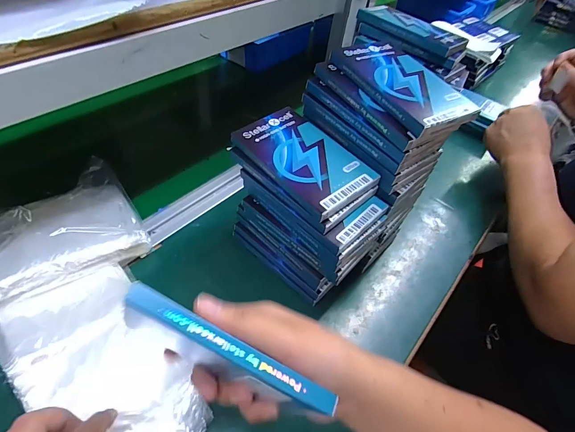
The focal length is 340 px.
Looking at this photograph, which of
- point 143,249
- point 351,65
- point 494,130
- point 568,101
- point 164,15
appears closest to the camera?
point 164,15

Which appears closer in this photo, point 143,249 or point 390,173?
point 390,173

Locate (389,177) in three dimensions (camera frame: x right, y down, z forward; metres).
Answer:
(0.096, -0.036, 0.316)

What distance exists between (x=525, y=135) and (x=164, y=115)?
2.463ft

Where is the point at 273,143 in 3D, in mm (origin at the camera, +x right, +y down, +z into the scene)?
(-14, -72, 332)

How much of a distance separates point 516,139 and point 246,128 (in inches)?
15.17

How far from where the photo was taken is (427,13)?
1012 millimetres

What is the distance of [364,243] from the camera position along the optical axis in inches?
13.01

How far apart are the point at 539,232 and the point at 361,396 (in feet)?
1.019

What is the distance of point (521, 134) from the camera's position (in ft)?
1.541

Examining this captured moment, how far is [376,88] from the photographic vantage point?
0.305 m

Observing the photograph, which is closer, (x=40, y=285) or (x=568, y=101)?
(x=40, y=285)

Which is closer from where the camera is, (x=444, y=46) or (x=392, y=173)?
(x=392, y=173)

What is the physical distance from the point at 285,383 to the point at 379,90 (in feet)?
0.824

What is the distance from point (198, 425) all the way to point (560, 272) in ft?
1.237

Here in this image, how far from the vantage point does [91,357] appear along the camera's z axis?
0.964 feet

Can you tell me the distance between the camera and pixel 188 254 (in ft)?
1.317

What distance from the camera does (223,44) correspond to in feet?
1.199

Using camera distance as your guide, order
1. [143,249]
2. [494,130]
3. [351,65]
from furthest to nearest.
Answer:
1. [494,130]
2. [143,249]
3. [351,65]

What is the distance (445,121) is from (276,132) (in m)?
0.156

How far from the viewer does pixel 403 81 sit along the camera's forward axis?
0.316 m

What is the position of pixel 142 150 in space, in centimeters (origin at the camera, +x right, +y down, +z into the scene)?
(-37.6, -17.1, 87.2)

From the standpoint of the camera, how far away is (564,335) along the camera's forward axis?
338 millimetres
